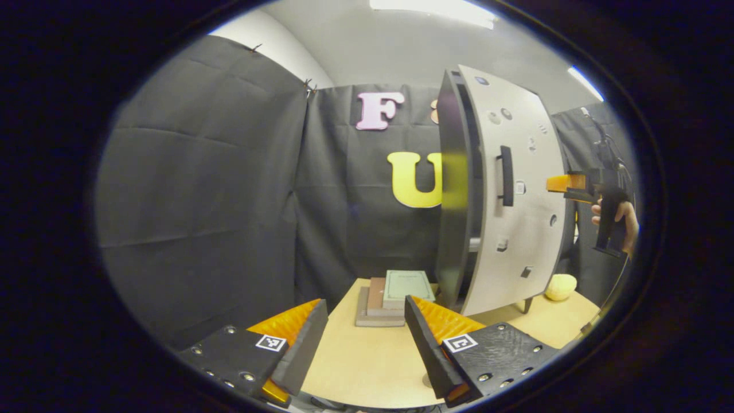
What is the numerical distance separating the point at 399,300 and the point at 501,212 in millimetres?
442

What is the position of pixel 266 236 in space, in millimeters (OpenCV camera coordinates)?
(-473, 149, 767)

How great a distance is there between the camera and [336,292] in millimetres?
1012

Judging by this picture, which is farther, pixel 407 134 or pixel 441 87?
pixel 407 134

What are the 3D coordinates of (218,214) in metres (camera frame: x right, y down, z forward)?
(-0.557, 0.026, 0.524)

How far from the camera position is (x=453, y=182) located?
544 mm

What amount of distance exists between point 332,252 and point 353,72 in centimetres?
276.1

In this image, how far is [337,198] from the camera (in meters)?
0.97

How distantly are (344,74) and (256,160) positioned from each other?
2.48m

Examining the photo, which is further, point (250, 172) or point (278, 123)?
point (278, 123)

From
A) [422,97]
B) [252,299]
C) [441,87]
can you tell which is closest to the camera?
[441,87]

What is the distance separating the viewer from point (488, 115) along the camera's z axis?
0.35m

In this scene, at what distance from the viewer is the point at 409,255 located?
91.9 cm

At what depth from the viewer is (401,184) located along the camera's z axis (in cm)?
92.4

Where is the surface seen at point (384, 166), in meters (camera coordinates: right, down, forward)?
(0.097, -0.260, 0.953)

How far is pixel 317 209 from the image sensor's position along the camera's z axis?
96.7cm

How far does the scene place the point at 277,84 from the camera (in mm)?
727

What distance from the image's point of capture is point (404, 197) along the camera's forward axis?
91.7cm

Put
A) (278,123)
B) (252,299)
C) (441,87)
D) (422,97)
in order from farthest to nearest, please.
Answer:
(422,97) > (278,123) > (252,299) > (441,87)

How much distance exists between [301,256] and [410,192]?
73.4 centimetres

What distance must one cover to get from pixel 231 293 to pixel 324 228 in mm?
627

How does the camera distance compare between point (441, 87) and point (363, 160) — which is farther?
point (363, 160)

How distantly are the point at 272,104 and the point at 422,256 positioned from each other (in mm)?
1231
